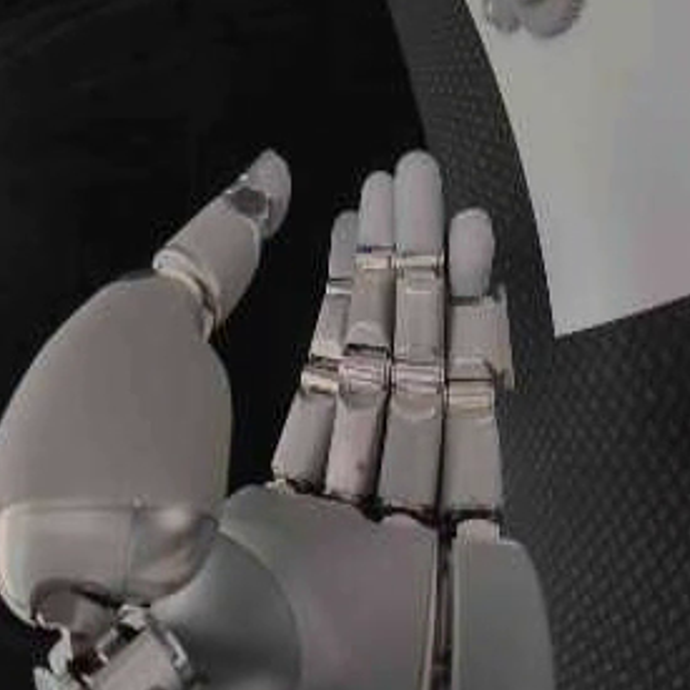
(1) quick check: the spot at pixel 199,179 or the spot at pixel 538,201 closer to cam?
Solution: spot at pixel 538,201
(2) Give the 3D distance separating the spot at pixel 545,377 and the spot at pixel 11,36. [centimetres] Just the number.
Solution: 171.9
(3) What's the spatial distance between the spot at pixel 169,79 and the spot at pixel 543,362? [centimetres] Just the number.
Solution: 90.0
